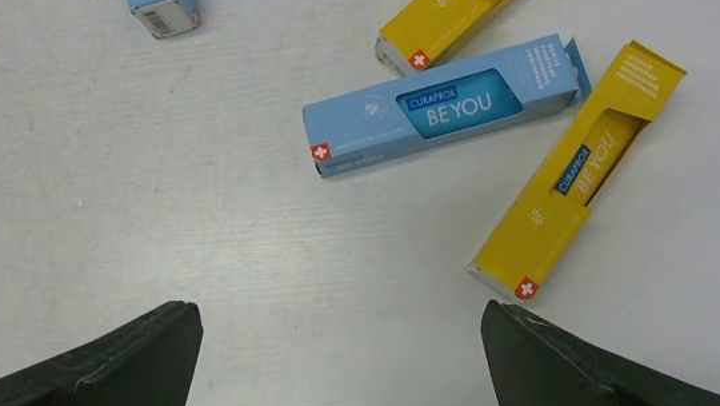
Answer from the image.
0.8 inches wide hole, the light blue carton pass or not
A) Yes
B) No
Answer: B
Sanity check: how long is the light blue carton really?
A) 6.7 inches
B) 3.4 inches
C) 1.7 inches
Answer: A
